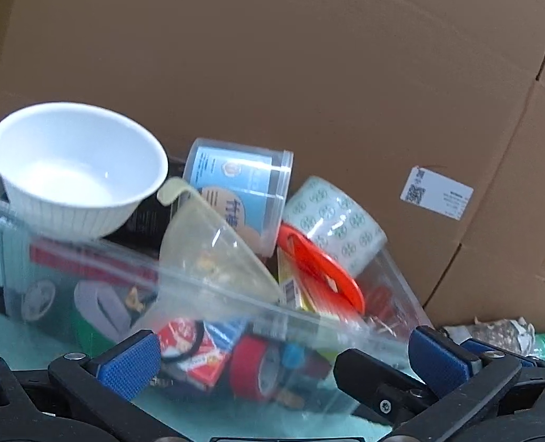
the blue tub located at [241, 184] depth value (cm) = 29.8
the tape roll located at [335, 218] depth (from camera) (cm) = 30.7
3D distance between the cardboard box located at [297, 39] and the tape roll located at [335, 218] (cm) = 18.0
